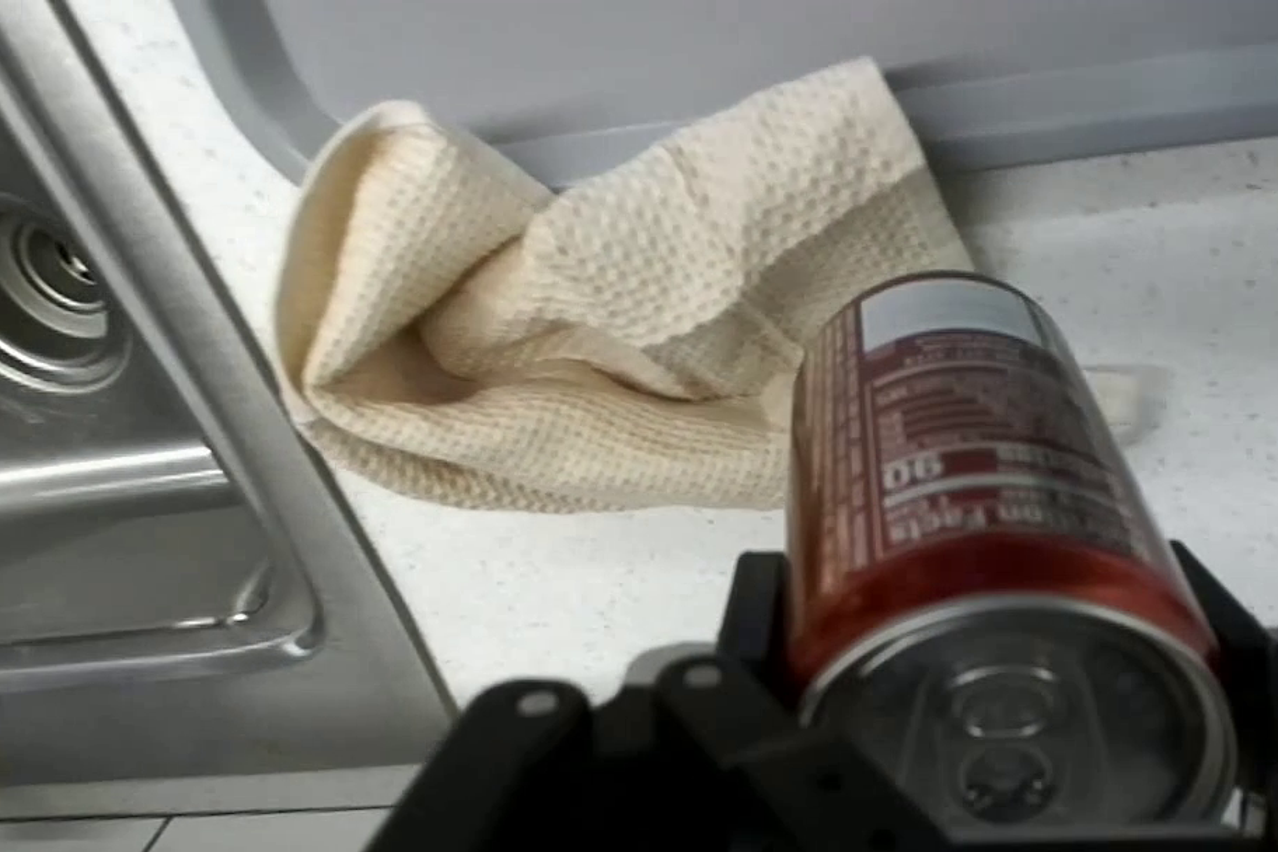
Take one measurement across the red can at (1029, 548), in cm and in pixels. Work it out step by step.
True size ≈ 5.0 cm
Edges: (792, 570), (1162, 537)
Size in the image = √((1162 − 792)² + (570 − 537)²) = 371 px
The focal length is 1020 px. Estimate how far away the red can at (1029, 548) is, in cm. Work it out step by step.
Distance from the camera = focal length × true size ÷ size in the image = 1020 × 5.0 ÷ 371 = 13.7 cm
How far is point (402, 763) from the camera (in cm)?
52.5
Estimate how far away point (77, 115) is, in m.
0.34
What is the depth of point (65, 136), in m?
0.34
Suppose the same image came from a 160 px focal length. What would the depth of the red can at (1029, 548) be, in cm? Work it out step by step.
Distance from the camera = focal length × true size ÷ size in the image = 160 × 5.0 ÷ 371 = 2.2 cm
